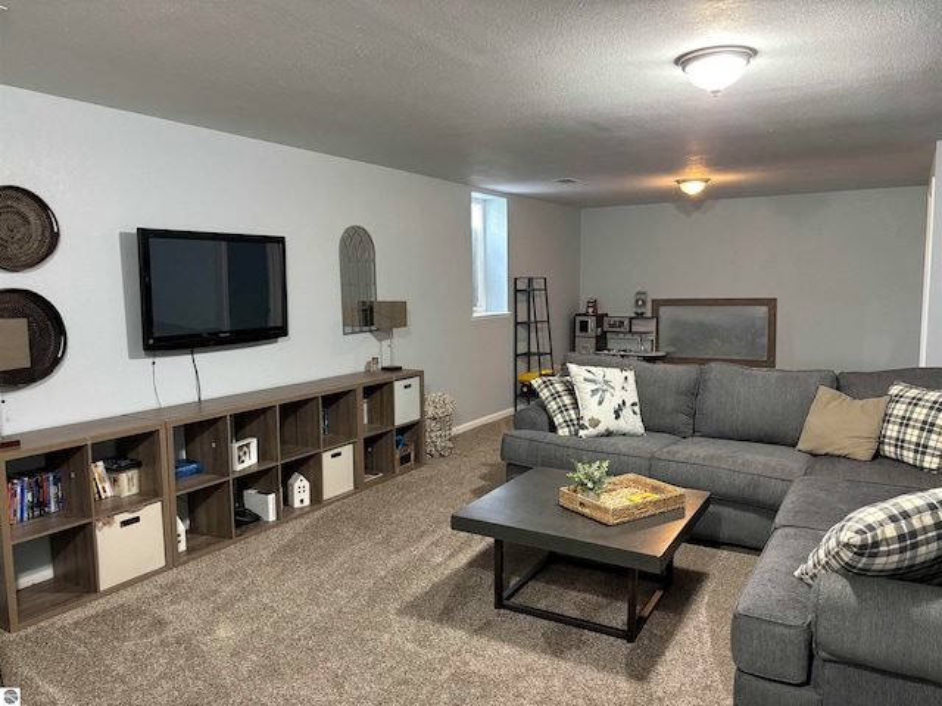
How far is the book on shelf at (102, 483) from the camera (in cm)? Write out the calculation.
Endpoints: (99, 460), (105, 499)
Real span: about 18.8 cm
Span in the image = sqrt((105 - 99)^2 + (499 - 460)^2) = 39 px
Focal length: about 690 px
Depth = focal length * real span / span in the image = 690 * 18.8 / 39 = 332.6 cm
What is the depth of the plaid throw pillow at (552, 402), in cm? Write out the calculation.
Endpoints: (545, 375), (577, 435)
Real span: about 41.8 cm
Span in the image = sqrt((577 - 545)^2 + (435 - 375)^2) = 68 px
Depth = focal length * real span / span in the image = 690 * 41.8 / 68 = 424.1 cm
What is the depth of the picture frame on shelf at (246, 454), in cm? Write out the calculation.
Endpoints: (245, 438), (245, 469)
Real span: about 17.7 cm
Span in the image = 469 - 438 = 31 px
Depth = focal length * real span / span in the image = 690 * 17.7 / 31 = 394.0 cm
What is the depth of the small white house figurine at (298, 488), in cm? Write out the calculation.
Endpoints: (297, 472), (297, 508)
Real span: about 22.6 cm
Span in the image = 508 - 472 = 36 px
Depth = focal length * real span / span in the image = 690 * 22.6 / 36 = 433.2 cm
